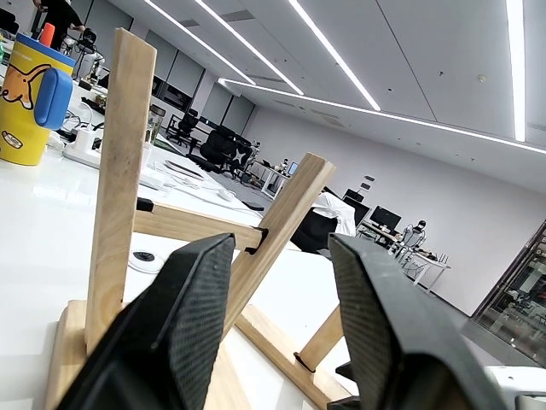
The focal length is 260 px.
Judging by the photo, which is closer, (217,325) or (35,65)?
(217,325)

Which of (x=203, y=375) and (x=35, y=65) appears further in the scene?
(x=35, y=65)

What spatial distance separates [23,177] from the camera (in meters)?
0.432

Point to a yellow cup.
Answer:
(25, 108)

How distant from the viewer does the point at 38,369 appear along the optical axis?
187 millimetres

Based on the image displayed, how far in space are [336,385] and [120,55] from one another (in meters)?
0.355

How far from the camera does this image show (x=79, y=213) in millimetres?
413

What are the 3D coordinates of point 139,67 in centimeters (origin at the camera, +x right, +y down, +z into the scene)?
(-7.8, -8.7, 14.4)

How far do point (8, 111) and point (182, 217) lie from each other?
0.482 metres

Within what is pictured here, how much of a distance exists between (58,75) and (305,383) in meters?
0.590

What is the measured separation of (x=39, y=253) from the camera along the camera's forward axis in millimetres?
295

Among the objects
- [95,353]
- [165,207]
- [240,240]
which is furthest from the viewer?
[240,240]

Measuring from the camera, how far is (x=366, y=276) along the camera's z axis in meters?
0.064

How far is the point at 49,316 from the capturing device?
23.1cm

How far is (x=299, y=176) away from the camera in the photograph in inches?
10.31

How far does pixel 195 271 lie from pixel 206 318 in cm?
1.4

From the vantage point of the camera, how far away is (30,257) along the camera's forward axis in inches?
11.14

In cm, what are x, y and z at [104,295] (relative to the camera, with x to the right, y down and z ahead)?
(-11.8, 4.9, 17.5)
